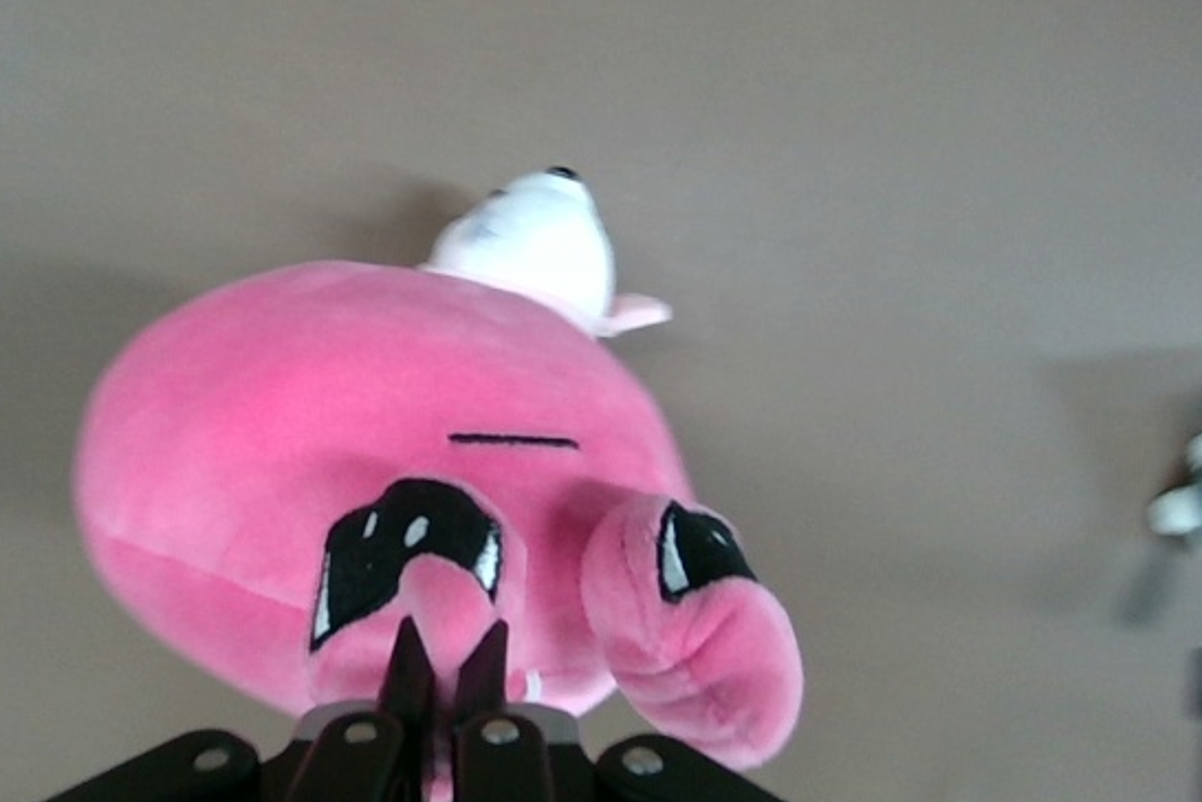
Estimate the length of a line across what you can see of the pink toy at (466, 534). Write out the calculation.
True size ≈ 13.3 cm
Edges: (172, 645), (677, 455)
Size in the image = √((677 − 172)² + (645 − 455)²) = 540 px
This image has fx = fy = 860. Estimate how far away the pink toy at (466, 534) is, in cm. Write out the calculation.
Distance from the camera = focal length × true size / size in the image = 860 × 13.3 / 540 = 21.2 cm
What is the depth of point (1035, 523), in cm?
78.2
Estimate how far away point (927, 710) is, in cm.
78.9
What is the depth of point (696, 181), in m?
0.640
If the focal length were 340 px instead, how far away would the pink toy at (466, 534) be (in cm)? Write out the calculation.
Distance from the camera = focal length × true size / size in the image = 340 × 13.3 / 540 = 8.4 cm
